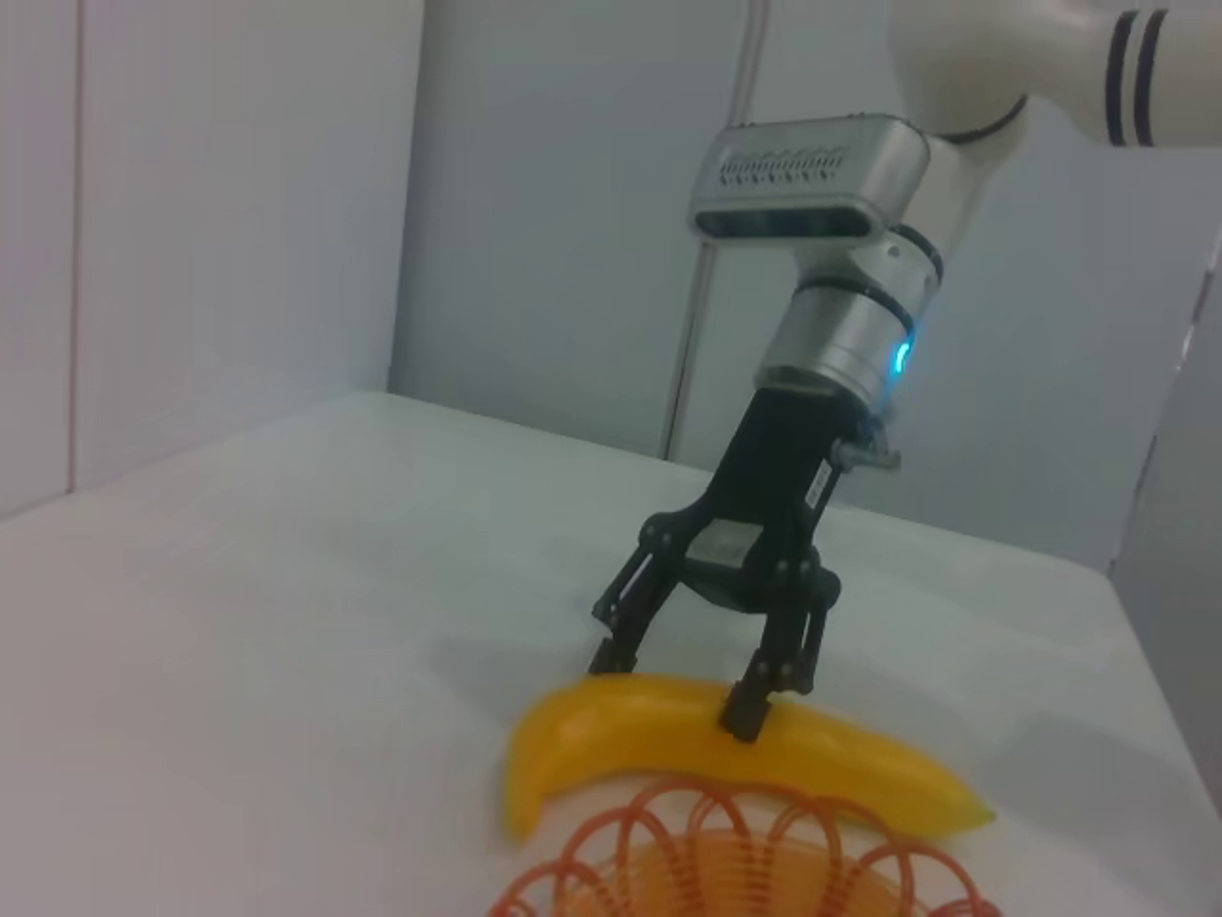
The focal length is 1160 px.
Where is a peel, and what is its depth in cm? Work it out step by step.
Position in the image: (764, 751)
Edges: (506, 758), (926, 755)
Apparent size = √((926 − 506)² + (758 − 755)²) = 420 px
Real size ≈ 17.3 cm
Distance = focal length × real size ÷ apparent size = 1160 × 17.3 ÷ 420 = 47.8 cm
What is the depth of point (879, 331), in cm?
49.7
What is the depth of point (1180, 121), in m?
0.47
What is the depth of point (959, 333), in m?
0.89
